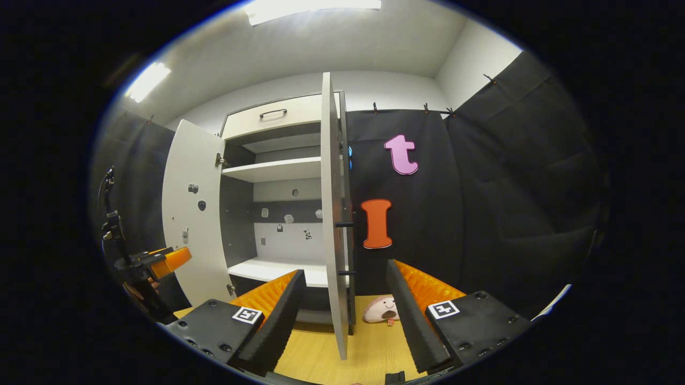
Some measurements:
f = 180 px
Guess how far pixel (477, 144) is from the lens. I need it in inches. ~25.0 in.
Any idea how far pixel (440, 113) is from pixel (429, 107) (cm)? ~10.8 cm.
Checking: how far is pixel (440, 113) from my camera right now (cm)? ~78.1 cm.
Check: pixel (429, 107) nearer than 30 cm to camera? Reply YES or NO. NO.
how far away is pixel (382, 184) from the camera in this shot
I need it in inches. ~30.5 in.
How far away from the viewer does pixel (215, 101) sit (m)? ~1.427 m.
